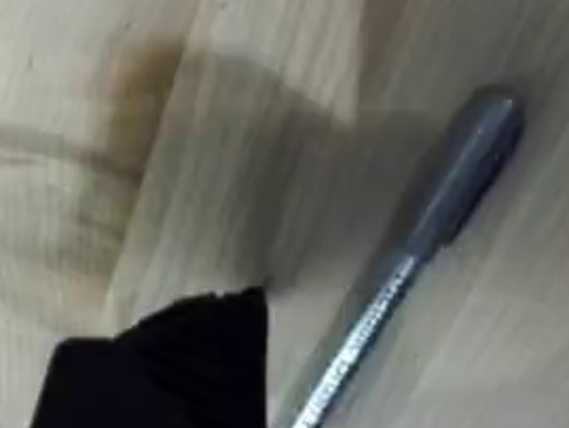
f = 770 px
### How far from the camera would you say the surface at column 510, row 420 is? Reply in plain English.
In this image, the depth of the surface at column 510, row 420 is roughly 0.225 m.

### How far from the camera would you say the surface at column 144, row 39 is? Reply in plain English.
In this image, the depth of the surface at column 144, row 39 is roughly 0.180 m.

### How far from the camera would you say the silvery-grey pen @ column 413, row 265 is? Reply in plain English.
In this image, the depth of the silvery-grey pen @ column 413, row 265 is roughly 0.196 m.

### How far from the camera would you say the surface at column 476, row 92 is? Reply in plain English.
In this image, the depth of the surface at column 476, row 92 is roughly 0.184 m.

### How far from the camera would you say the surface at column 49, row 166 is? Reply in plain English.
In this image, the depth of the surface at column 49, row 166 is roughly 0.194 m.

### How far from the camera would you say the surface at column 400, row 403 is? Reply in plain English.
In this image, the depth of the surface at column 400, row 403 is roughly 0.223 m.

